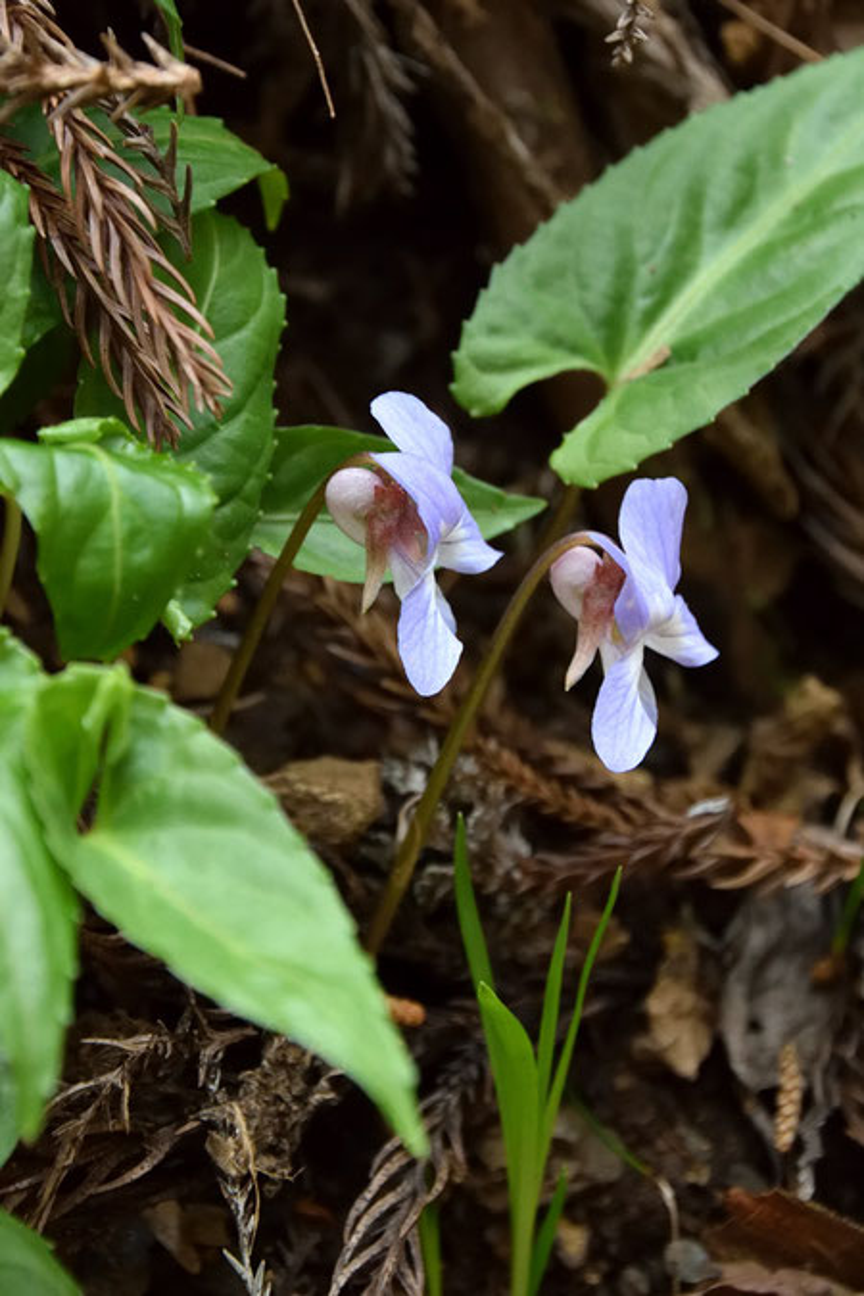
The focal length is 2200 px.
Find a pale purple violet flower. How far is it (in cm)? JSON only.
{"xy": [411, 530], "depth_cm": 15.2}
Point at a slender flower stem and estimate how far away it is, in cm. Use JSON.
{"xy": [456, 744], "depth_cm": 16.3}
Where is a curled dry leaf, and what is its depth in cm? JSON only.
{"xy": [680, 1008], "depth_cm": 18.6}
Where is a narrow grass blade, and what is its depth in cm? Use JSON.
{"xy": [575, 1022], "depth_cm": 15.3}
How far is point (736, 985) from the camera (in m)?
0.189
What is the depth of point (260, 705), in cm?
19.4
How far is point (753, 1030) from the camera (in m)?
0.186
